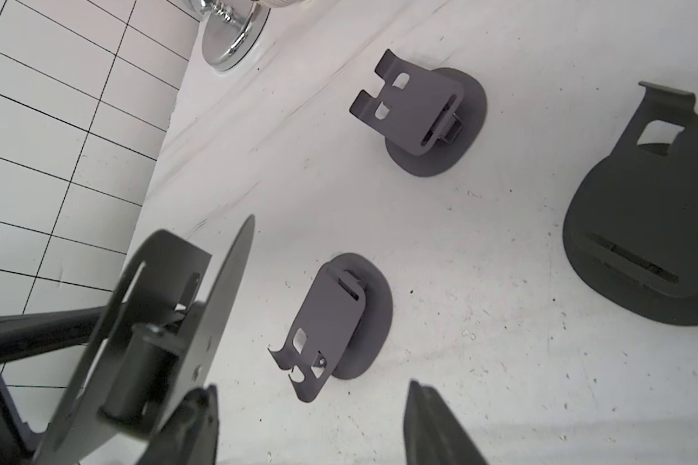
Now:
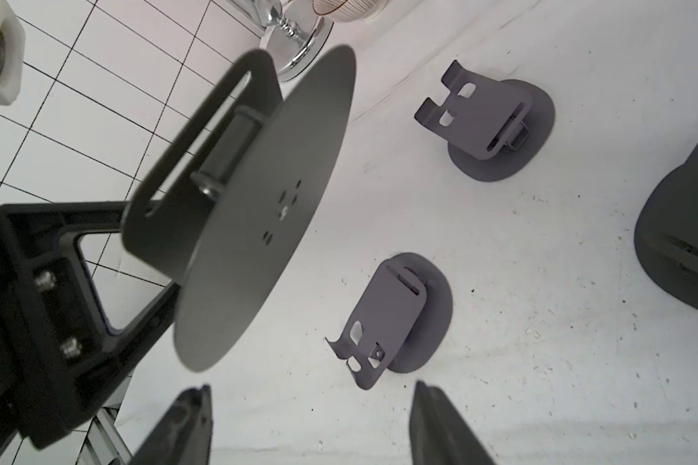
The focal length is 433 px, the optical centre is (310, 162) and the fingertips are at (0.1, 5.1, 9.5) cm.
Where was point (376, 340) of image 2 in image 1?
[318, 348]
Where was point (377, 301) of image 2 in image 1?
[319, 308]
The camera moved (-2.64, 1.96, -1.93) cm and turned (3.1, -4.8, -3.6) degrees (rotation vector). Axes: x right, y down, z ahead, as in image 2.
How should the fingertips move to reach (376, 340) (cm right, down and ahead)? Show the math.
In image 1: (318, 348)
Lens distortion: small
With the camera's turn undone = (318, 348) rotated by (-3.1, 4.8, 3.6) degrees = (342, 379)
Disparity in y = 379 - 340 = 39 px
Pixels from centre = 379 - 162 = 217 px
Depth = (focal length × move down - pixels from centre × move ahead) / disparity = (433 × 1.96 - 217 × (-1.93)) / 39 = (848.68 - (-418.81)) / 39 = 1267.49 / 39 = 32.5 cm
Right of the camera ≈ 5.0 cm
Down from the camera ≈ 12.5 cm
From the fingertips = (right, down, depth) - fingertips = (5.0, 12.5, 32.5) - (0.1, 5.1, 9.5) = (4.9, 7.4, 23.0) cm
Is that point where the fingertips would close? no
